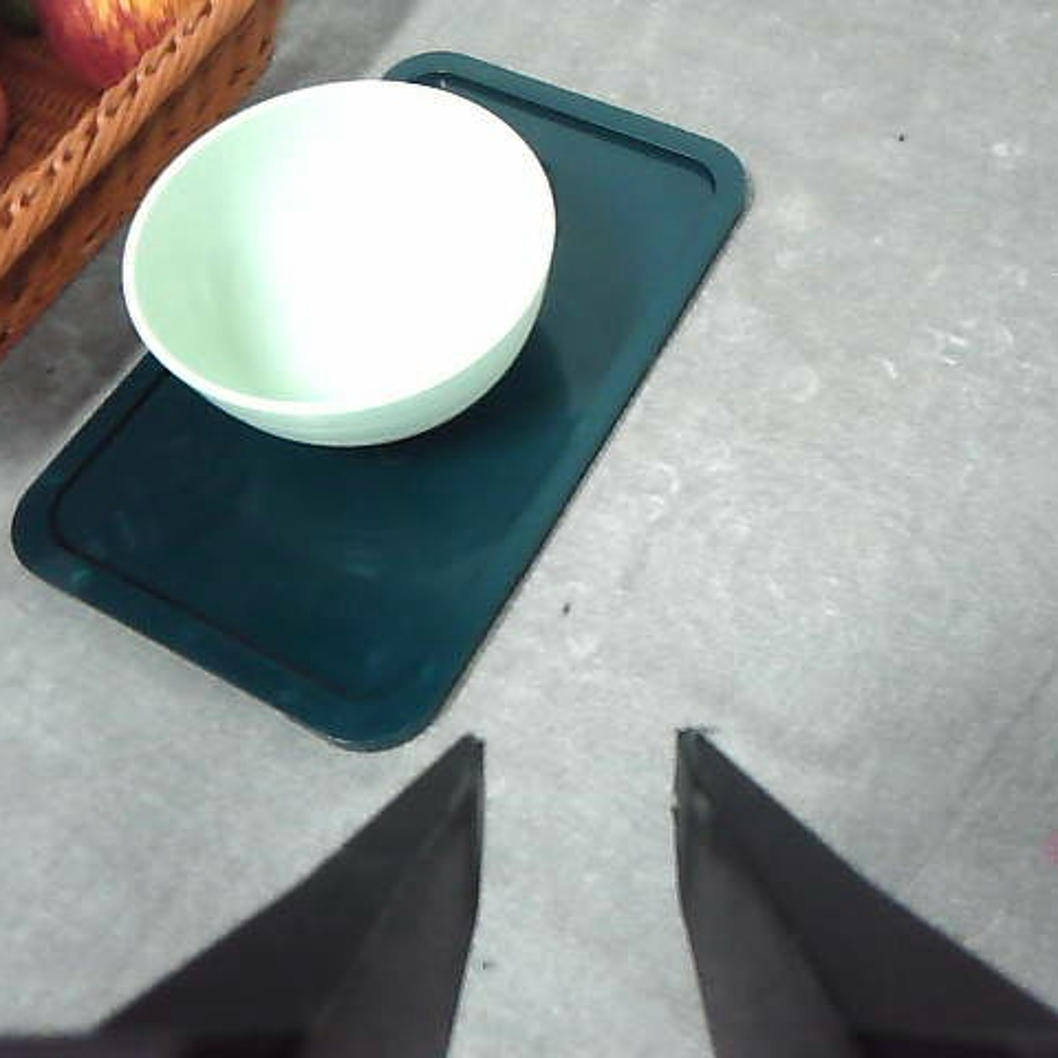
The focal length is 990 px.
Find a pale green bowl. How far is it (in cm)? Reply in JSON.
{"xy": [338, 252], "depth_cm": 35.7}
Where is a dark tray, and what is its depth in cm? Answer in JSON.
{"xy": [382, 585], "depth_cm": 32.2}
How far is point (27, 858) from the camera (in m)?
0.292
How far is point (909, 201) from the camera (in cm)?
38.6
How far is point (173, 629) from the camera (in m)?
0.315
